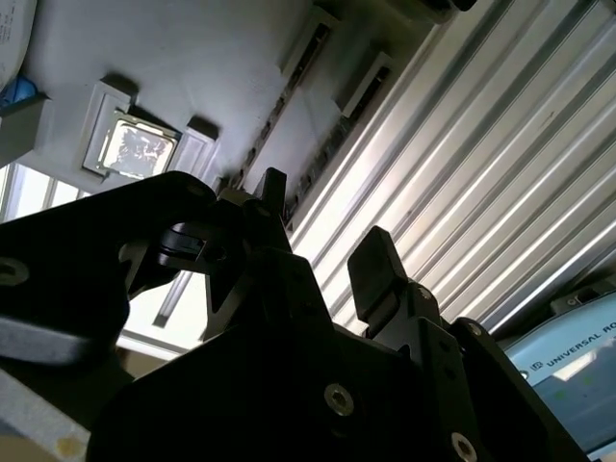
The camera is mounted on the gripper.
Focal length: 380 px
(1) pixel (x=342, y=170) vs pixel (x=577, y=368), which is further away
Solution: Pixel (x=577, y=368) is the more distant one.
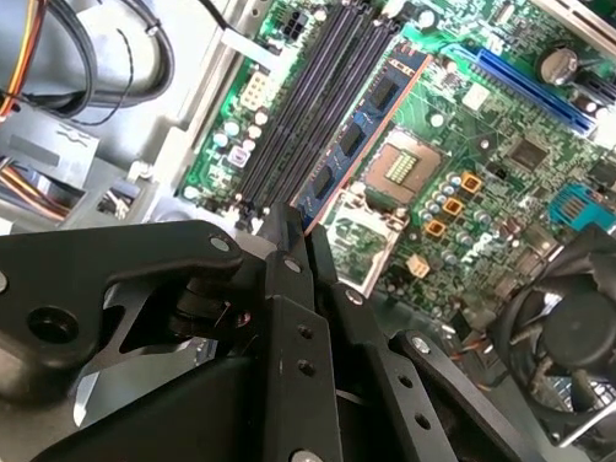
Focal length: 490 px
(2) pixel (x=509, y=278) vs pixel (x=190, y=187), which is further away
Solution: Pixel (x=509, y=278) is the more distant one.
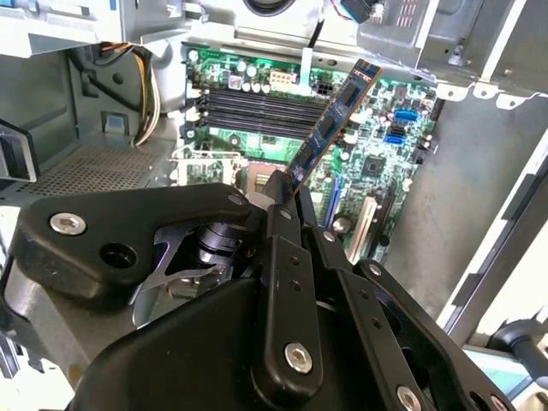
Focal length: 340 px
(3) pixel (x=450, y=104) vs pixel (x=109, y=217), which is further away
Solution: Pixel (x=450, y=104) is the more distant one.
